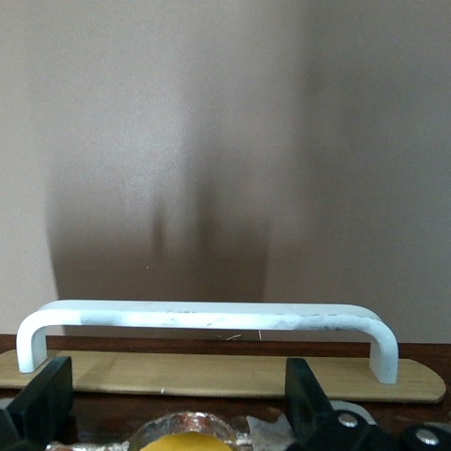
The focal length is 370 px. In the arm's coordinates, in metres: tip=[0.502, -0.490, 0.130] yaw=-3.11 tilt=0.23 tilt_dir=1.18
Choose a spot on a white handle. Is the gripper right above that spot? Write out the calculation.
White handle: at (200, 315)
Going straight down, the gripper lands at: (180, 367)
Gap right in the image: about 0.010 m
Gap up in the image: about 0.028 m
Image right, in the arm's axes = (cos(yaw), sin(yaw)) = (cos(-3.11), sin(-3.11)) = (-1.000, -0.032)
Image up, in the arm's axes = (-sin(yaw), cos(yaw)) = (0.032, -1.000)
Move = gap right * image right + gap up * image up = 0.010 * (-1.000, -0.032) + 0.028 * (0.032, -1.000) = (-0.009, -0.028) m
Target = tip + move = (0.502, -0.490) + (-0.009, -0.028) = (0.493, -0.518) m
Length of the move = sqrt((-0.009)^2 + (-0.028)^2) = 0.029 m
Lined up (within 0.02 m)? 0.029 >= 0.02, so no
